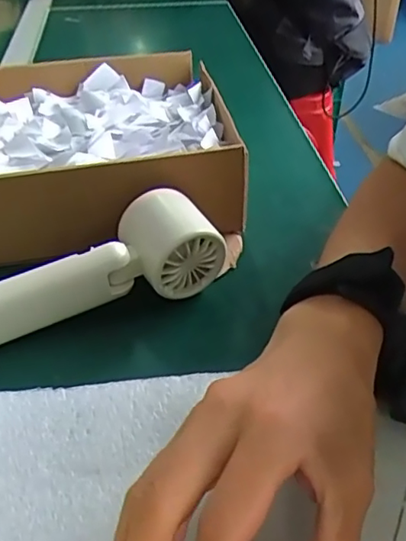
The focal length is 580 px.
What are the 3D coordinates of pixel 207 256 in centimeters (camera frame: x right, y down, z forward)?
(0.3, -0.9, 37.0)

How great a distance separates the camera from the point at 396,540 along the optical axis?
0.822ft

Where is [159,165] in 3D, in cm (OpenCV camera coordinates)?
(-2.9, -7.0, 38.6)

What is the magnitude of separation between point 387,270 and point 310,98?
118.0 cm

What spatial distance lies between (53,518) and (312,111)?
1.297 metres

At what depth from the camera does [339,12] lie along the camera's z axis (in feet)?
4.195

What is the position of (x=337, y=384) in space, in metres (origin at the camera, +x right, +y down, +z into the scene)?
(0.055, 0.046, 0.236)

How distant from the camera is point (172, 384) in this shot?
312mm

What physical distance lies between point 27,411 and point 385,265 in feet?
0.646

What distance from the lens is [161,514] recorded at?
0.194 m

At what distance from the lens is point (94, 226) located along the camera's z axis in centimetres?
40.2

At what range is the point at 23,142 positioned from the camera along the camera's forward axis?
429mm

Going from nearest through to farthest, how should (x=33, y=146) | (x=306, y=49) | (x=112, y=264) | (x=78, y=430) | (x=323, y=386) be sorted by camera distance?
(x=323, y=386) < (x=78, y=430) < (x=112, y=264) < (x=33, y=146) < (x=306, y=49)

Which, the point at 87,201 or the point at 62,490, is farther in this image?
the point at 87,201

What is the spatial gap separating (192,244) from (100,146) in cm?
12.8

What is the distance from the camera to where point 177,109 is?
49.3 cm

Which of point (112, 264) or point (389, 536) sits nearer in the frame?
point (389, 536)

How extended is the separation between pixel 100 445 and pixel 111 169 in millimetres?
180

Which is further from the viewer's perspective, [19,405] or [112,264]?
[112,264]

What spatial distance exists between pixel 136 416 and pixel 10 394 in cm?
7.1

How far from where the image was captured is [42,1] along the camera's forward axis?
1017 mm

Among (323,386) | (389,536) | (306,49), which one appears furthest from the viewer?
(306,49)

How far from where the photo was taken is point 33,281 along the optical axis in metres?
0.335
